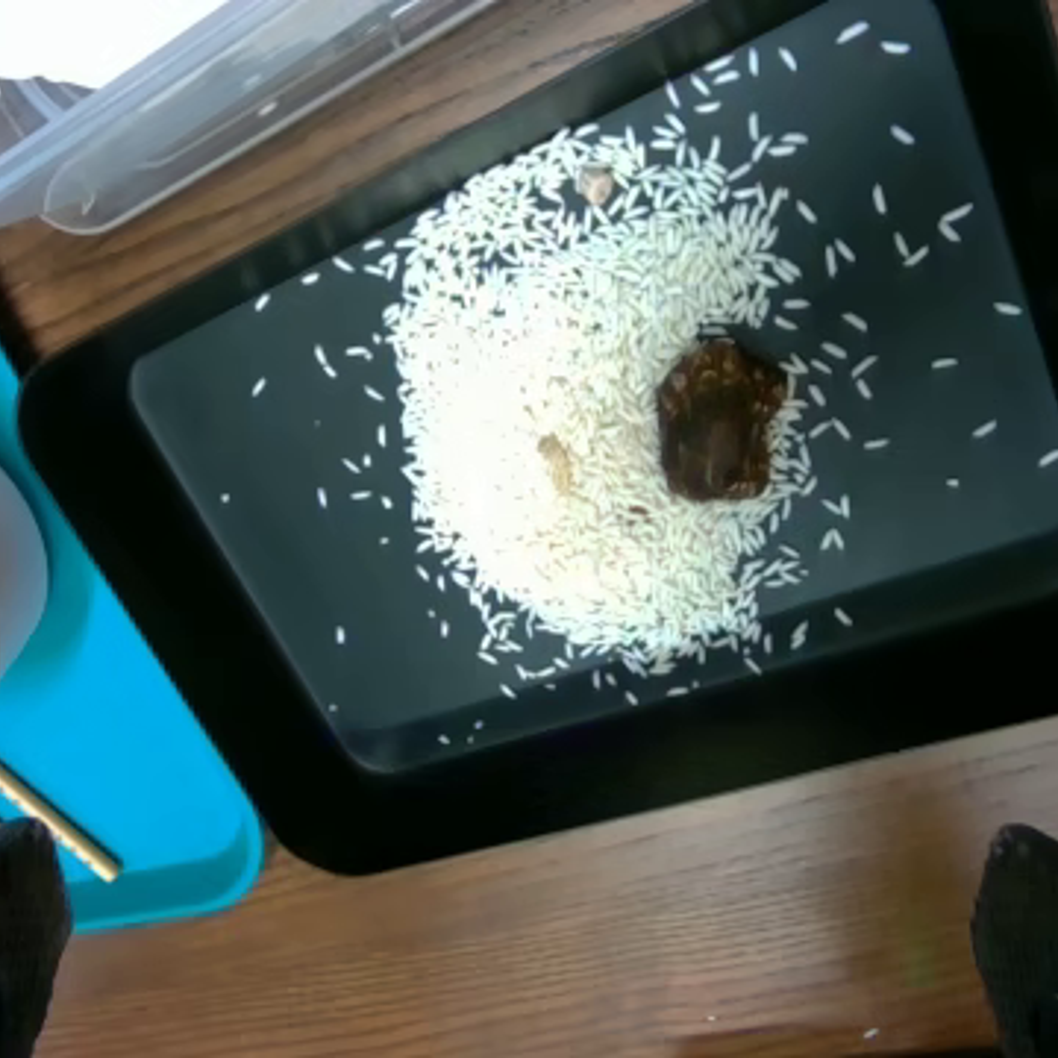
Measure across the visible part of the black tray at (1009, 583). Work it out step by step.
True size ≈ 19.8 cm
Opposite edges: (505, 112), (686, 796)
Size in the image = sqrt((686 - 505)^2 + (796 - 112)^2) = 708 px
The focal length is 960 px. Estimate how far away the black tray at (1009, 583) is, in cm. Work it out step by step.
Depth = focal length * true size / size in the image = 960 * 19.8 / 708 = 26.8 cm
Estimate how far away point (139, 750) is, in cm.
36.5
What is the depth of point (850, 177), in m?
0.232
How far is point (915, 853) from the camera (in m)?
0.311
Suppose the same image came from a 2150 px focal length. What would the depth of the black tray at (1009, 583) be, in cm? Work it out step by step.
Depth = focal length * true size / size in the image = 2150 * 19.8 / 708 = 60.1 cm
